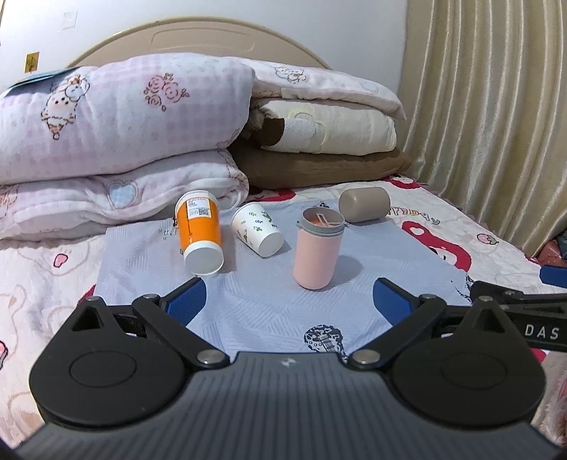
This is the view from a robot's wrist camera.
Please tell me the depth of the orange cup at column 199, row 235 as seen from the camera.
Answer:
37.5 cm
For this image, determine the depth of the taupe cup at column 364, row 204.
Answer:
56.0 cm
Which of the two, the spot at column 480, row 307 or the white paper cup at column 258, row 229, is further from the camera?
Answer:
The white paper cup at column 258, row 229
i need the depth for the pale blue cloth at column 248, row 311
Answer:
34.0 cm
